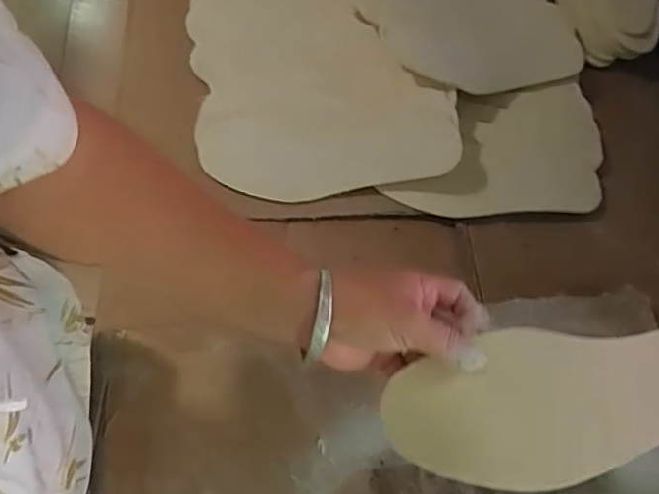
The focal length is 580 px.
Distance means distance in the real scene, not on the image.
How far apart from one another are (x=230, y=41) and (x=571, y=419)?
0.569 metres

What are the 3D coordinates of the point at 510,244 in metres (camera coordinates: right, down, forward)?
(0.204, -0.003, 0.647)

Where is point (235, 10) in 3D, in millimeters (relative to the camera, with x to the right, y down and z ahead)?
(-120, -303, 729)

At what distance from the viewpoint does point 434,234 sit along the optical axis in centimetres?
64.7

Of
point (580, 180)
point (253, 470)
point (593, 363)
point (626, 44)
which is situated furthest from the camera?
point (626, 44)

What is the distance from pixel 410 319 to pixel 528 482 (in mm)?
125

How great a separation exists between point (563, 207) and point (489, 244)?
0.107 meters

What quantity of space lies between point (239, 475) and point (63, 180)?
30.1 centimetres

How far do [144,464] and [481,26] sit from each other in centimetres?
61.4

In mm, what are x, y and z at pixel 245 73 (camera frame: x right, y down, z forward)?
(-100, -208, 684)

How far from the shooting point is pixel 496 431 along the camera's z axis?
0.366 m

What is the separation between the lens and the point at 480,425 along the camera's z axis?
14.41 inches

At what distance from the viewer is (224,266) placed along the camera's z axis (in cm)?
37.0

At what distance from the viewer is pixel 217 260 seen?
371 mm

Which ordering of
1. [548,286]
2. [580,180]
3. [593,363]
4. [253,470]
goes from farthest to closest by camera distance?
[580,180]
[548,286]
[253,470]
[593,363]

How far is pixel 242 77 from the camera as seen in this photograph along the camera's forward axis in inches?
26.61

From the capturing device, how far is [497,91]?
2.291 ft

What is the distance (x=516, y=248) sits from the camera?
2.115 ft

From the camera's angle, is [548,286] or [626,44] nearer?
[548,286]

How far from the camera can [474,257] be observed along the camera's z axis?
25.19 inches

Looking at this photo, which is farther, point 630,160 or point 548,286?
point 630,160

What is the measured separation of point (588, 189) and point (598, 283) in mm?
127

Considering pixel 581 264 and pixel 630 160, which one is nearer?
pixel 581 264
